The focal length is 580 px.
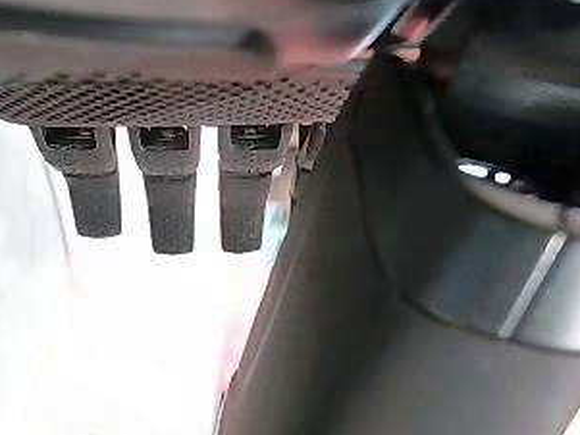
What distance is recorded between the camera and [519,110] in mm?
60

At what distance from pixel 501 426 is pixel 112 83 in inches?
2.59

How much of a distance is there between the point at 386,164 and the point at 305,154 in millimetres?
77

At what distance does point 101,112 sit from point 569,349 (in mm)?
76

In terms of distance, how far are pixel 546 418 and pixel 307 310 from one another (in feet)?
0.09

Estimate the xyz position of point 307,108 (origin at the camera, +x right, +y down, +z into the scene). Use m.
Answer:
(0.002, -0.017, 0.098)

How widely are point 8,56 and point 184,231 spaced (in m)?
0.12

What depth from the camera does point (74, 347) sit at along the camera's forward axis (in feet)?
1.80

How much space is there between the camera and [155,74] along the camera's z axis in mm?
70

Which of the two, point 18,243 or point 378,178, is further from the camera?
point 18,243

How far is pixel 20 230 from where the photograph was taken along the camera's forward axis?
45.8cm

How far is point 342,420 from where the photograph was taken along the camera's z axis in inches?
2.44

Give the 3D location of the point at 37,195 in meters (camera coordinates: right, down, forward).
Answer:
(-0.217, -0.019, 0.482)

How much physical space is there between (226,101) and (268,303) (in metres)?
0.04

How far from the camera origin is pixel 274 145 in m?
0.14

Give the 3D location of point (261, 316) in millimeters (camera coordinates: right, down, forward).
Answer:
(-4, 13, 75)

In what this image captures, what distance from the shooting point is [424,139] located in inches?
2.20

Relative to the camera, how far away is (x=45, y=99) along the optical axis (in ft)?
0.30

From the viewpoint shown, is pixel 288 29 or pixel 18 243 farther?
pixel 18 243

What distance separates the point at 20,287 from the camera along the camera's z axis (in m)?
0.46
